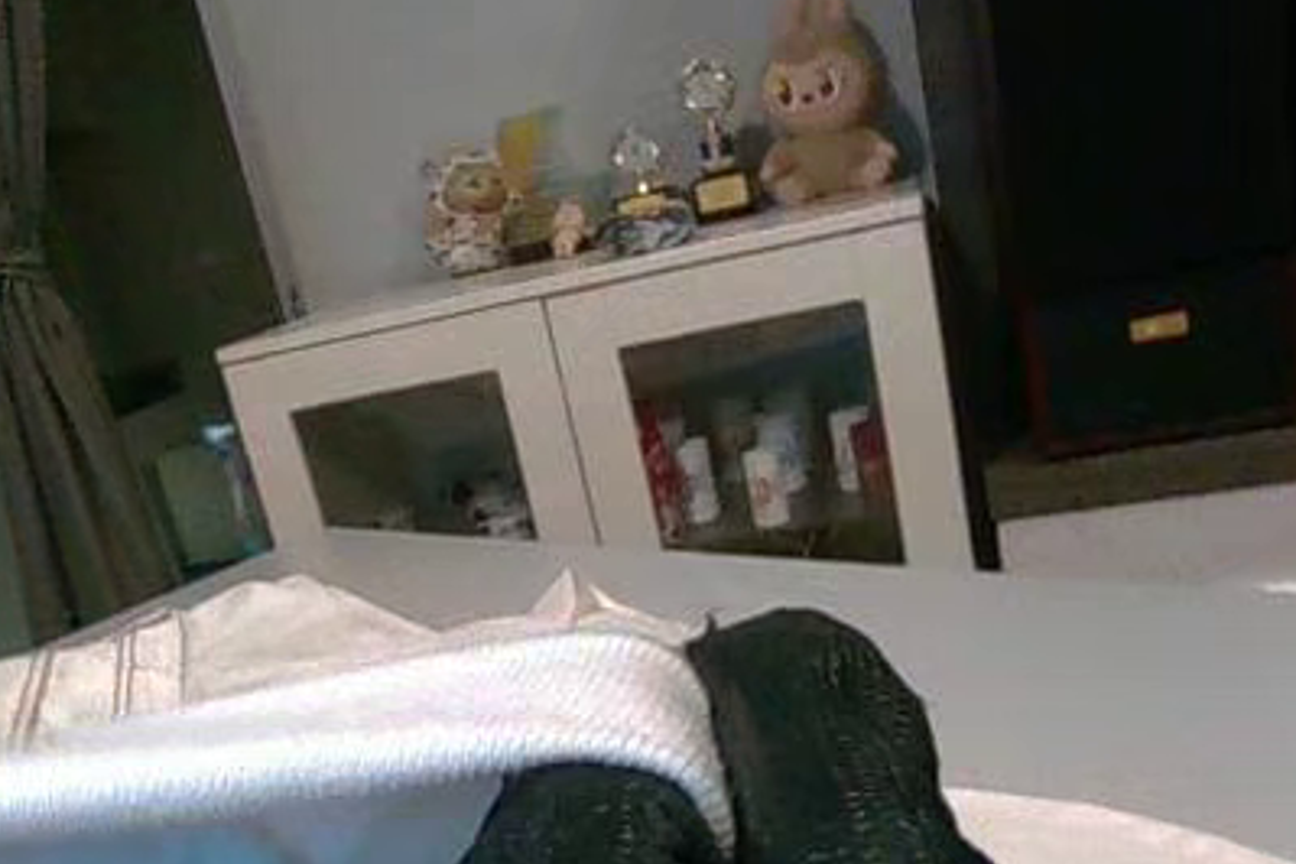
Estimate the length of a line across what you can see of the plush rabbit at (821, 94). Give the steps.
True size ≈ 13.4 cm
Edge pixels: (761, 94), (878, 94)
Size in the image = 878 − 761 = 117 px
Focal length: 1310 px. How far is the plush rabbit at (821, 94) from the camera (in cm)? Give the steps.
Distance = focal length × true size / size in the image = 1310 × 13.4 / 117 = 150.0 cm
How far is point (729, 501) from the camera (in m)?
1.414
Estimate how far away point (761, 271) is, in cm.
128.0
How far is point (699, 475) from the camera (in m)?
1.423
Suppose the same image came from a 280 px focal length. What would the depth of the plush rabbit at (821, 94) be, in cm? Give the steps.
Distance = focal length × true size / size in the image = 280 × 13.4 / 117 = 32.1 cm
